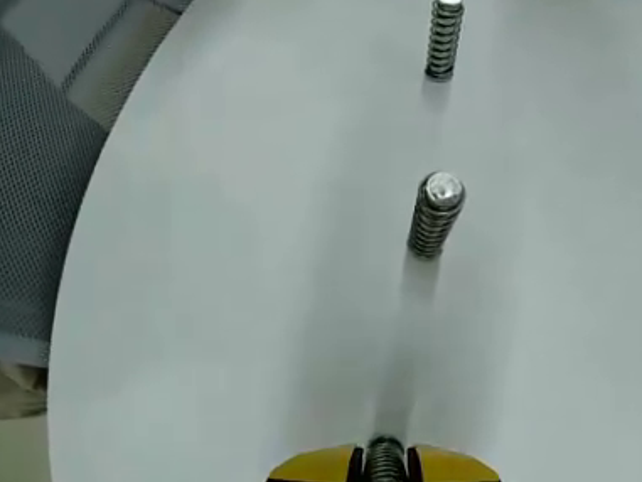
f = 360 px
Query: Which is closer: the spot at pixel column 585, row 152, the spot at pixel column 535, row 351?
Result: It's the spot at pixel column 535, row 351.
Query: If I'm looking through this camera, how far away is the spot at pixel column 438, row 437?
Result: It's about 13.1cm away.
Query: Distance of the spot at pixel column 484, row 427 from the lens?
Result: About 12.8cm.
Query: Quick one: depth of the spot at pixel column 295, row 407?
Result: 14.6cm from the camera.
